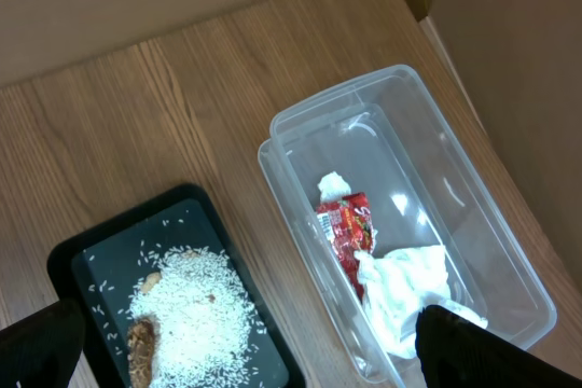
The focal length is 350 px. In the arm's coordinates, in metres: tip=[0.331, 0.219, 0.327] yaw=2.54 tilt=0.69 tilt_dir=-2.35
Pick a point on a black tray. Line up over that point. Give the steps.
Black tray: at (96, 258)
Going straight down, the gripper lands at: (211, 284)
Error right in the image ≈ -0.133 m
Error up in the image ≈ 0.029 m
Image right, in the arm's axes = (cos(yaw), sin(yaw)) = (cos(2.54), sin(2.54)) = (-0.824, 0.566)
Image up, in the arm's axes = (-sin(yaw), cos(yaw)) = (-0.566, -0.824)
Move = error right * image right + error up * image up = -0.133 * (-0.824, 0.566) + 0.029 * (-0.566, -0.824) = (0.093, -0.099) m
Goal = tip + move = (0.331, 0.219) + (0.093, -0.099) = (0.424, 0.120) m
Distance to move = sqrt(0.093^2 + (-0.099)^2) = 0.136 m
Lined up already (within 0.02 m)? 0.136 >= 0.02, so no
